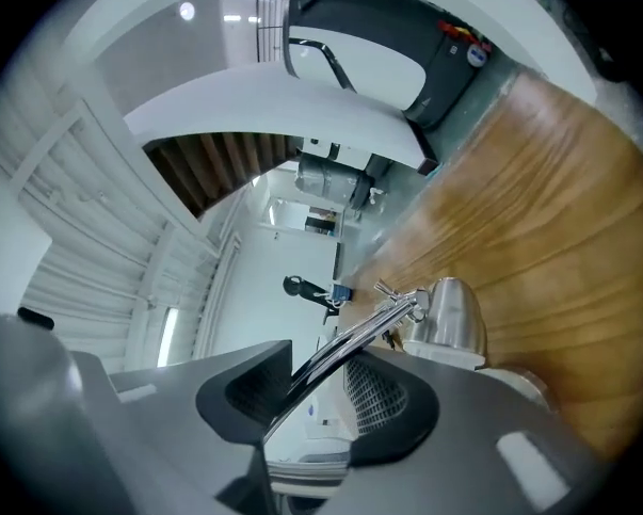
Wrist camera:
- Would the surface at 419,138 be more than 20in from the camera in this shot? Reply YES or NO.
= YES.
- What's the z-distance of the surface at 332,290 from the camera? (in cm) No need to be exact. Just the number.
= 72
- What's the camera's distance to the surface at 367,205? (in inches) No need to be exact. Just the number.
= 84
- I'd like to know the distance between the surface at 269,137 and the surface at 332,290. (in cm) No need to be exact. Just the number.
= 238
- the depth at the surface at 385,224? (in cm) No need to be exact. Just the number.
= 151
